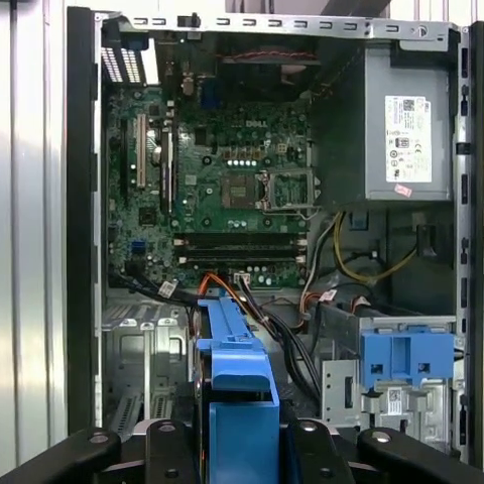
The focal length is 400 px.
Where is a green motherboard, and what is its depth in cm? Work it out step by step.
Position in the image: (241, 180)
Opposite edges: (208, 270), (211, 110)
Size in pixels = √((211 - 208)² + (270 - 110)²) = 160 px
True size ≈ 19.4 cm
Depth = focal length · true size / size in pixels = 400 · 19.4 / 160 = 48.5 cm
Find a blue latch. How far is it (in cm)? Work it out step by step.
Position in the image: (411, 355)
Opposite edges: (361, 357), (452, 355)
Size in pixels = √((452 - 361)² + (357 - 355)²) = 91 px
True size ≈ 8.3 cm
Depth = focal length · true size / size in pixels = 400 · 8.3 / 91 = 36.5 cm
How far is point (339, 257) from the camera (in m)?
0.468
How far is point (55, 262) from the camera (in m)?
0.496
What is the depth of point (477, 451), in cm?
34.7
